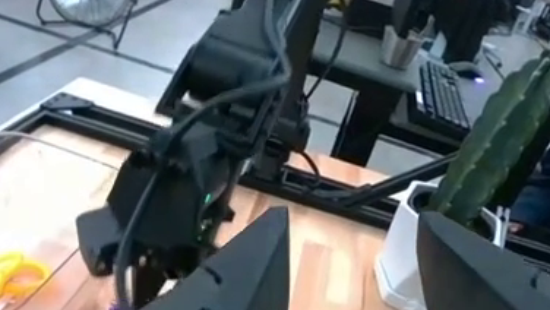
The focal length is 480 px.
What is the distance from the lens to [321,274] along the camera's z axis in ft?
2.163

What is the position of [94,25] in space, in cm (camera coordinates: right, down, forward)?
(-120.1, -87.0, 326.4)

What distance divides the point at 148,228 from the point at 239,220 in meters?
0.393

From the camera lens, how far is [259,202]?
2.477 ft

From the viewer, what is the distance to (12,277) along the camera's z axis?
548mm

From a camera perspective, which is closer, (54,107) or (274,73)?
(274,73)

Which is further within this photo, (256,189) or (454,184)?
(256,189)

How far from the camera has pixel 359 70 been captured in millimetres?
1029

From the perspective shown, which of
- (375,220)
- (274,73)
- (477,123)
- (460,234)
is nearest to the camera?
(460,234)

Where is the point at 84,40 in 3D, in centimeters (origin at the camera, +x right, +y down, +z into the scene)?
(-127.2, -77.3, 327.8)

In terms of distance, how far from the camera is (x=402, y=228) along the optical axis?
2.017 feet

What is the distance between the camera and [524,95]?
45.8cm

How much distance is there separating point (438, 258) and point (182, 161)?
0.854ft

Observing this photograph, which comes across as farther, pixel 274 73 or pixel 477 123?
pixel 477 123

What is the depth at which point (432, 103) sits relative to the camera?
3.396 ft

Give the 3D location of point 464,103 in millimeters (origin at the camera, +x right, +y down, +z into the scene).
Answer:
(459, -126, 1105)

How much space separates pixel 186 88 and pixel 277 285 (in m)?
0.312

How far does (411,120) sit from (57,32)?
294.4 cm

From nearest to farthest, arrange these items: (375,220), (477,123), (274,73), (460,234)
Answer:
(460,234), (274,73), (477,123), (375,220)

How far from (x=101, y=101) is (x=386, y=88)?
1.917 feet

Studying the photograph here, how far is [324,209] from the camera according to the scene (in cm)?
77.9

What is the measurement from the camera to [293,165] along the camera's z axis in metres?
0.834

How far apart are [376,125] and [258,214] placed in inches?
18.04
